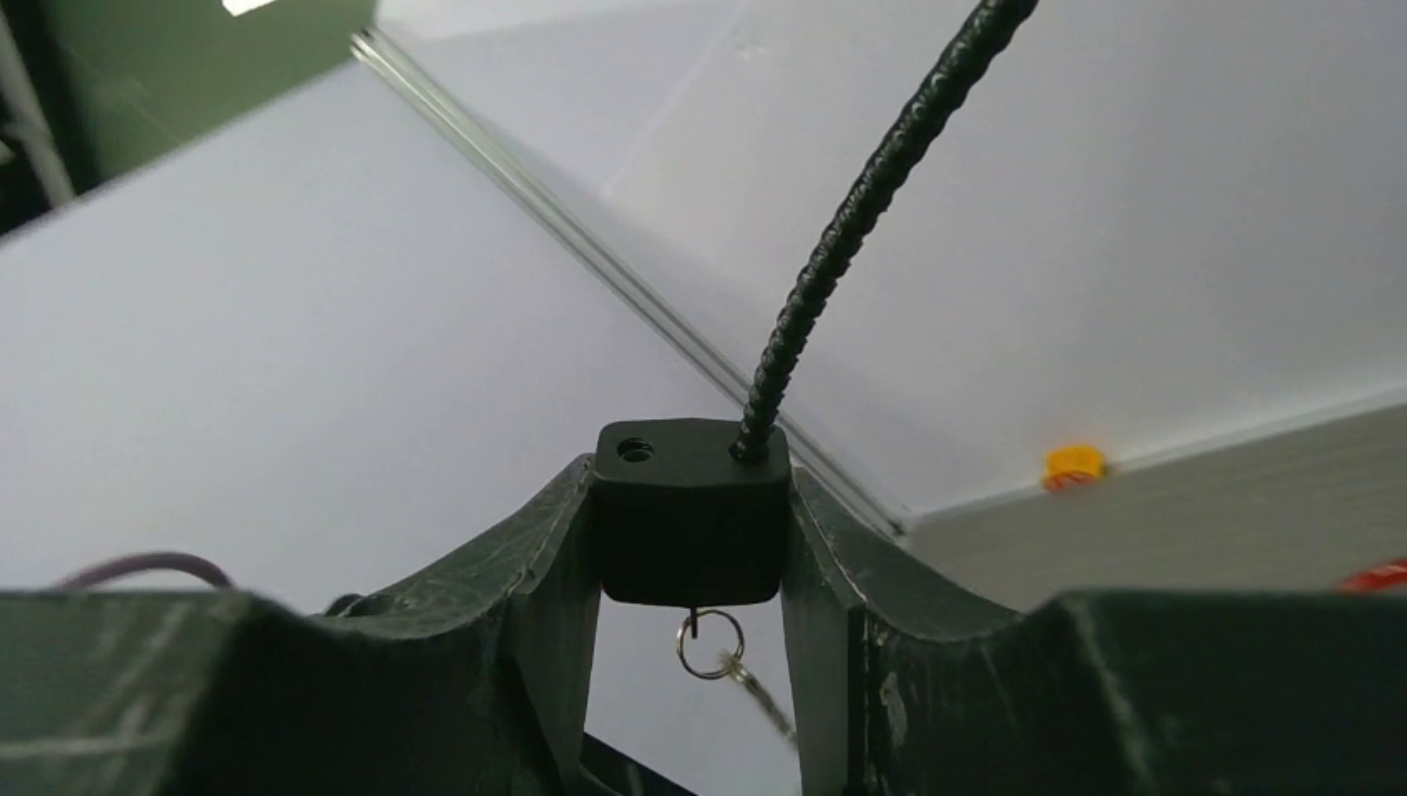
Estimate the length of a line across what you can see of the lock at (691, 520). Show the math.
Physical size ≈ 3.5 cm
Opposite edges: (691, 418), (691, 607)
Size in the image = 607 − 418 = 189 px
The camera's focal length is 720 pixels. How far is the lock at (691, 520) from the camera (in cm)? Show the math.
Distance from the camera = focal length × physical size ÷ size in the image = 720 × 3.5 ÷ 189 = 13.3 cm
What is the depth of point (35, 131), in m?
1.46
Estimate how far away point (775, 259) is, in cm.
79.7
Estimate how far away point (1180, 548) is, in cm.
58.8
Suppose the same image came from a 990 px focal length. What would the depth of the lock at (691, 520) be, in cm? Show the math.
Distance from the camera = focal length × physical size ÷ size in the image = 990 × 3.5 ÷ 189 = 18.3 cm
